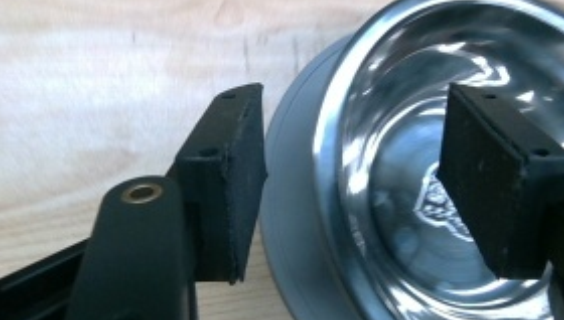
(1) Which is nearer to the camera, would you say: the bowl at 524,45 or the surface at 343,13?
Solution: bowl at 524,45
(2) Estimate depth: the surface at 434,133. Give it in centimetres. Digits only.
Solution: 17.1
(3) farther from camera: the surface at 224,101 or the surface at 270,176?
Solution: surface at 270,176
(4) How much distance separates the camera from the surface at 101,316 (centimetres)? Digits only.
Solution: 5.7
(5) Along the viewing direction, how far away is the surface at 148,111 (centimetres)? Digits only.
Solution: 16.8
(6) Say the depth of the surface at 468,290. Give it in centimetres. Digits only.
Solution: 15.7
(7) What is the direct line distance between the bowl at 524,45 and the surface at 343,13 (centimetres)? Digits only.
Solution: 7.8
